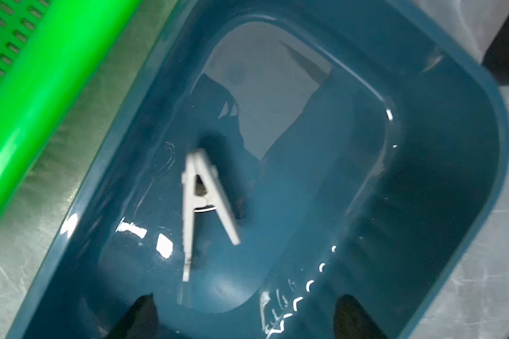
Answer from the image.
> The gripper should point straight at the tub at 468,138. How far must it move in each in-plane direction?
10.9 cm to the right; 2.2 cm up
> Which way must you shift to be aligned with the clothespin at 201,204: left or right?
left
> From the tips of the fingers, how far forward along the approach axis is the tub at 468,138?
approximately 7.3 cm
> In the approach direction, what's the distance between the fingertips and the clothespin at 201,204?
approximately 8.0 cm
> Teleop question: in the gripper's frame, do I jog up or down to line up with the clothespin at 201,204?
down
